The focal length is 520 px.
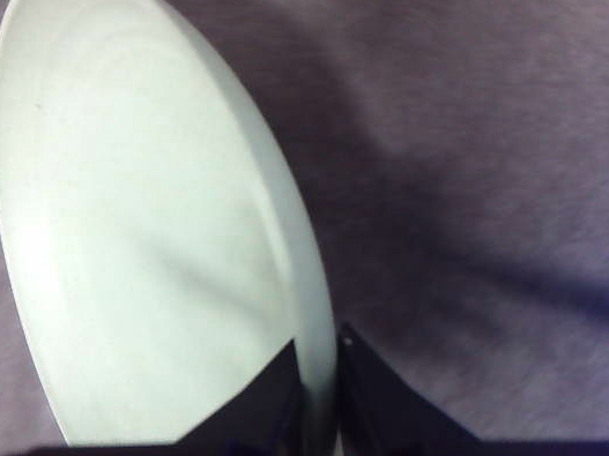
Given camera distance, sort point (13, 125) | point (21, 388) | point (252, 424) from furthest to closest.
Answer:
point (21, 388) > point (13, 125) > point (252, 424)

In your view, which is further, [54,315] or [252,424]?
[54,315]

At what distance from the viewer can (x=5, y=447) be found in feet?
1.067

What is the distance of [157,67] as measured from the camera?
0.496 feet

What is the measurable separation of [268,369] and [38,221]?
0.164 meters

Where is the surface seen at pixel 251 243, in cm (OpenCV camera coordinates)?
(-1.5, 0.4, 14.8)

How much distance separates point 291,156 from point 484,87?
2.81 inches

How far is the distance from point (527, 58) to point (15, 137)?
19.0 cm

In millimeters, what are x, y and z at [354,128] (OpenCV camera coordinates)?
(17, -34, 181)

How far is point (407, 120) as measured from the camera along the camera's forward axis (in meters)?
0.172

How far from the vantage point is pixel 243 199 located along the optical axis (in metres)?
0.146

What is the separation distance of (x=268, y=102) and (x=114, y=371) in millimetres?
123

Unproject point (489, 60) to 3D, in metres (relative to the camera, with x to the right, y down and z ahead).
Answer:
(0.056, -0.051, 0.159)

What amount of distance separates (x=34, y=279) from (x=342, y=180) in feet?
0.477

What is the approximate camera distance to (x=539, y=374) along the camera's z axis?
156mm

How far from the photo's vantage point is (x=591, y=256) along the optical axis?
0.147m

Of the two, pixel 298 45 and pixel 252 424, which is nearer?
pixel 252 424

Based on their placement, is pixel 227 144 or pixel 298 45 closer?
pixel 227 144

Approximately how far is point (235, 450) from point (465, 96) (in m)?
0.137

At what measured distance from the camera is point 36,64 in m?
0.188

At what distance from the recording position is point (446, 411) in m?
0.170

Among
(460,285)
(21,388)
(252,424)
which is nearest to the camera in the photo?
(252,424)

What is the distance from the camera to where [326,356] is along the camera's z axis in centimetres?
10.2
